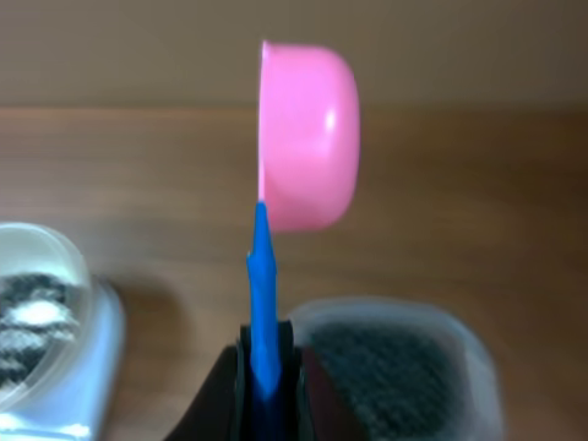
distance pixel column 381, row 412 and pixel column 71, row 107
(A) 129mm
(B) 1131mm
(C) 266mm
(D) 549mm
D
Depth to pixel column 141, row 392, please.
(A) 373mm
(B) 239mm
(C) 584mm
A
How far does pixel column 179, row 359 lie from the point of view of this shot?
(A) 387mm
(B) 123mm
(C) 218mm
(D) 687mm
A
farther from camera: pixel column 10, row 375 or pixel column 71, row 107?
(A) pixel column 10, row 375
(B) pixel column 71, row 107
B
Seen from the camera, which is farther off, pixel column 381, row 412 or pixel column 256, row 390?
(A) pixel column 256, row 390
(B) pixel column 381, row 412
B
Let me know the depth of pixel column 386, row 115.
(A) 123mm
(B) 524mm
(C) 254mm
B
